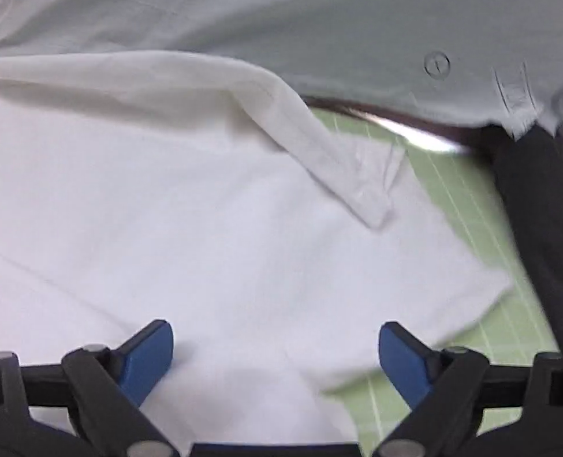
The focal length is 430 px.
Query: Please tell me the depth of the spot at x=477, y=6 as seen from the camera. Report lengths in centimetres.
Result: 34 cm
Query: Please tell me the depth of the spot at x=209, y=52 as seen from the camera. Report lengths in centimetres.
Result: 34 cm
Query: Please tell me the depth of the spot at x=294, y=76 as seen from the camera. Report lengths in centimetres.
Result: 38 cm
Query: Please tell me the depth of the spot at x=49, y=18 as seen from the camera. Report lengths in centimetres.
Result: 29 cm
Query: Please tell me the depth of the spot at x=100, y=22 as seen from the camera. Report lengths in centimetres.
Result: 31 cm
